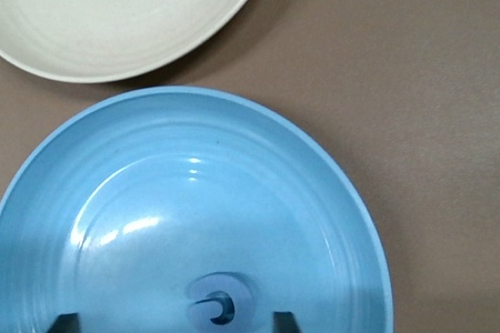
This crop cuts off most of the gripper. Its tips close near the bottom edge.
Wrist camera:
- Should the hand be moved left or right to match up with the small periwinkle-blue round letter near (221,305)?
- Pretty sure it's right.
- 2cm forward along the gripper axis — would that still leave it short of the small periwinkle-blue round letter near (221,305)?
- Yes.
